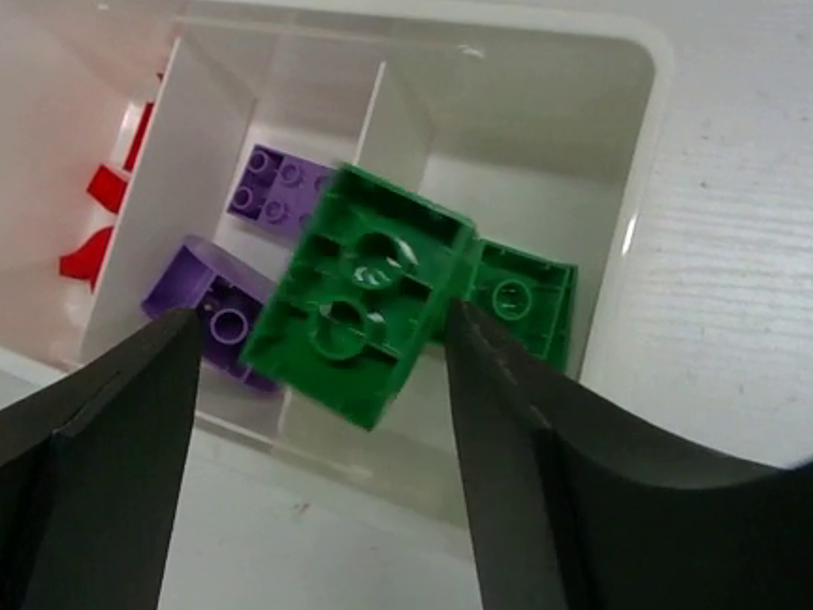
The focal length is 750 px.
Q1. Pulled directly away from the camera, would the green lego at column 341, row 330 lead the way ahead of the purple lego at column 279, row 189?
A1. No.

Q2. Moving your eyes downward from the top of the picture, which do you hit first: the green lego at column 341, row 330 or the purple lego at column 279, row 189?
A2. The purple lego.

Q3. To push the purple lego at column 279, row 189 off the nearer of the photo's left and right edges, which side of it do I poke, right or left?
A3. Right.

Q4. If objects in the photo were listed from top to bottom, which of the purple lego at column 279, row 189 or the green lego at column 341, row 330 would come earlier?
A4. The purple lego.

